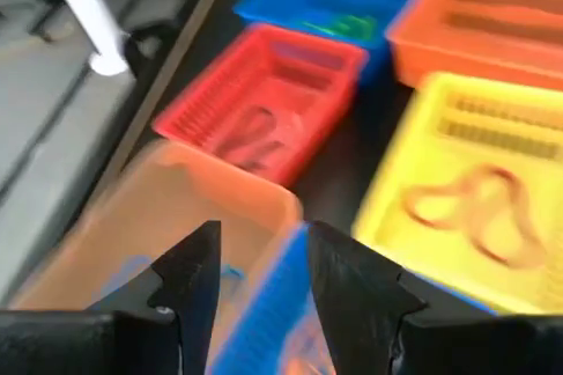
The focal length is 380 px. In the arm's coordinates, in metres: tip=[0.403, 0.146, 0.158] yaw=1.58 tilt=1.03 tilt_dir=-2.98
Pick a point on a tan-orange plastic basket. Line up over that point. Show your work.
Tan-orange plastic basket: pixel (163, 219)
Where the gripper would land: (314, 352)
Gap right in the picture: about -0.111 m
Gap up in the picture: about 0.109 m
Picture right, in the arm's axes = (cos(yaw), sin(yaw)) = (cos(1.58), sin(1.58)) = (-0.009, 1.000)
Picture up, in the arm's axes = (-sin(yaw), cos(yaw)) = (-1.000, -0.009)
Move = gap right * picture right + gap up * picture up = -0.111 * (-0.009, 1.000) + 0.109 * (-1.000, -0.009) = (-0.108, -0.112) m
Goal = tip + move = (0.403, 0.146) + (-0.108, -0.112) = (0.295, 0.034) m
Distance to move = sqrt((-0.108)^2 + (-0.112)^2) = 0.156 m
Lined up to begin with (within 0.02 m)? 0.156 >= 0.02, so no
